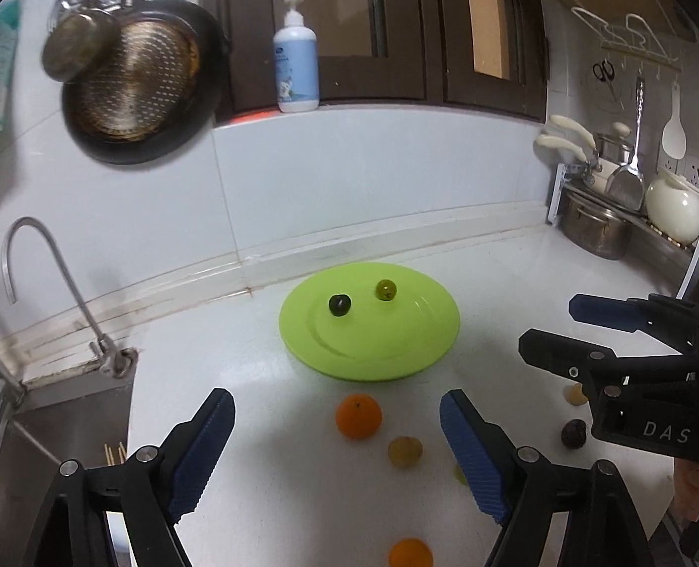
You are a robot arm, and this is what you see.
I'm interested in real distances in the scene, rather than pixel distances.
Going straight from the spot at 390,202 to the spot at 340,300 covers 20.7cm.
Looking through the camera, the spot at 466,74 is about 46.9cm away.
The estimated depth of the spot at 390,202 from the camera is 48.9cm.
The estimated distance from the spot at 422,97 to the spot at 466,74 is 12.4cm.
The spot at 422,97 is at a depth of 47.4cm.
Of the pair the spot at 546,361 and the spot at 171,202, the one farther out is the spot at 171,202.
